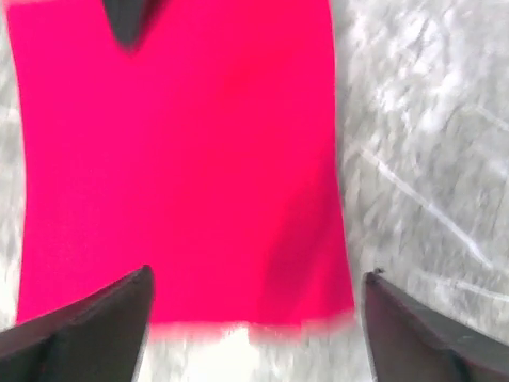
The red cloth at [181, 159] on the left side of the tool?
yep
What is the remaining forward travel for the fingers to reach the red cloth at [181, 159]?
around 13.7 cm
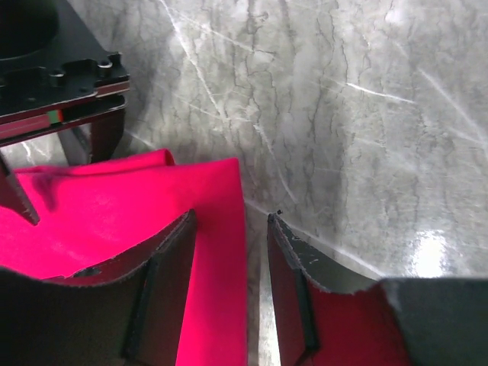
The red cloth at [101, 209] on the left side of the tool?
yep
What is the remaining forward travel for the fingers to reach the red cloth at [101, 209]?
around 1.7 cm
